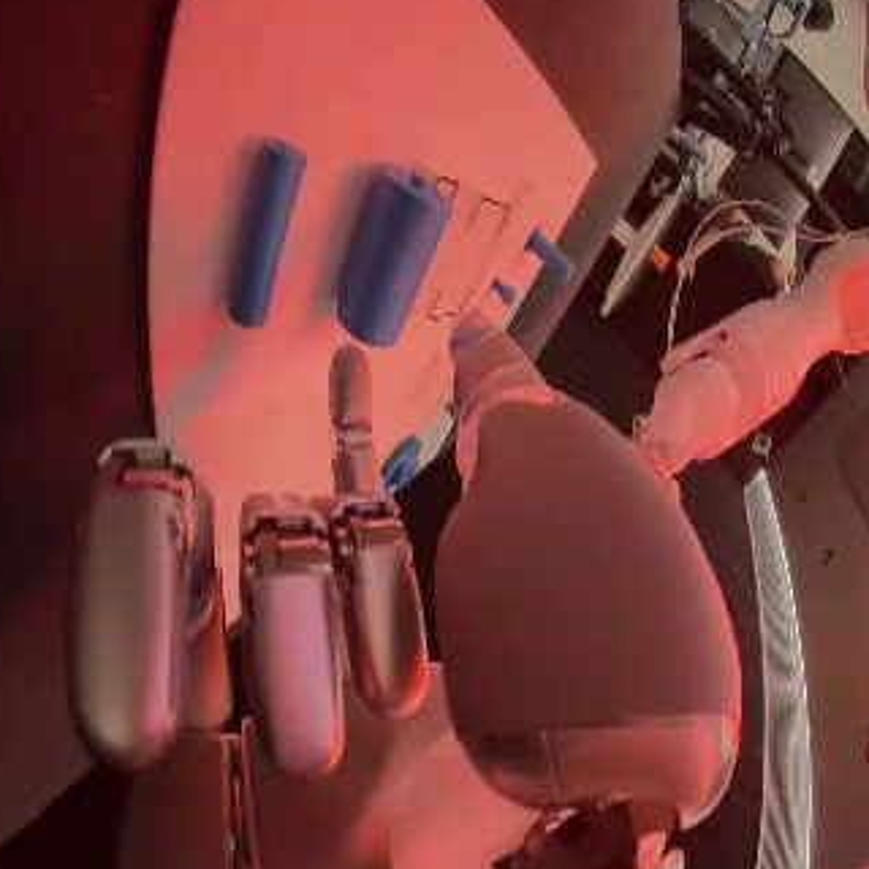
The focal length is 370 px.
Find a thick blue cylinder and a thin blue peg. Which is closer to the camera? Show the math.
Thick blue cylinder: at (389, 256), depth ≈ 13.9 cm
Thin blue peg: at (267, 234), depth ≈ 9.9 cm
Comparison: 9.9 < 13.9
Closer to the camera: thin blue peg
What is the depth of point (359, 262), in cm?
14.7
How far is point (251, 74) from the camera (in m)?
0.074
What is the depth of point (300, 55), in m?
0.080
